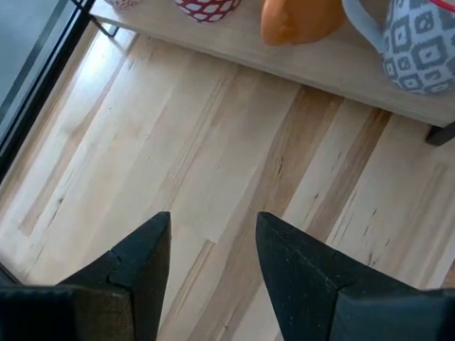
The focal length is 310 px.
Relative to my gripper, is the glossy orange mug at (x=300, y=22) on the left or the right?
right
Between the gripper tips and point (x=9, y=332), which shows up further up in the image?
the gripper tips
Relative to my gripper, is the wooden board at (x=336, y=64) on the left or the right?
right
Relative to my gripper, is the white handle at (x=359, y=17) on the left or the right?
right
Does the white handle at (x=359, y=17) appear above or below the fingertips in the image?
above
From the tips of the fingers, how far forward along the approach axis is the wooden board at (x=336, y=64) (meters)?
0.187 m
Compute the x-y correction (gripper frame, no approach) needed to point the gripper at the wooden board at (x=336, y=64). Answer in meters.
0.117 m right, 0.053 m up
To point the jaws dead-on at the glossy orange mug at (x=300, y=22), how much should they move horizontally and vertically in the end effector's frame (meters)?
0.074 m right, 0.084 m up
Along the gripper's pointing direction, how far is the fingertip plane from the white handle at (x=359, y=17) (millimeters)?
138 mm
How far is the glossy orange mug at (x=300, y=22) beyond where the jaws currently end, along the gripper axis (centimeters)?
16.3 cm
